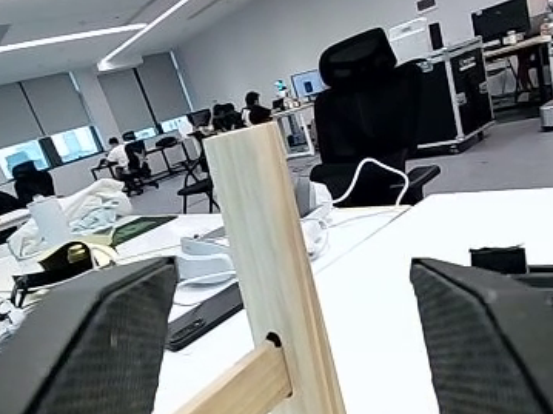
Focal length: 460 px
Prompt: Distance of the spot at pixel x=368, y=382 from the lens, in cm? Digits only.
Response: 38.6

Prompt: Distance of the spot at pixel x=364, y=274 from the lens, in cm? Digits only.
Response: 59.9

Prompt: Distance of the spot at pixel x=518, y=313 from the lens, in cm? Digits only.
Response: 6.6

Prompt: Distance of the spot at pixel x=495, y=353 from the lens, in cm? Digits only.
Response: 6.3

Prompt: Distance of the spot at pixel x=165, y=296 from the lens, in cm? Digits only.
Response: 8.8

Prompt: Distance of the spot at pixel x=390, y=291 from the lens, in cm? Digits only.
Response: 53.2

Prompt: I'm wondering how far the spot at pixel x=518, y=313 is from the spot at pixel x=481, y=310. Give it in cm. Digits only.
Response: 0.5

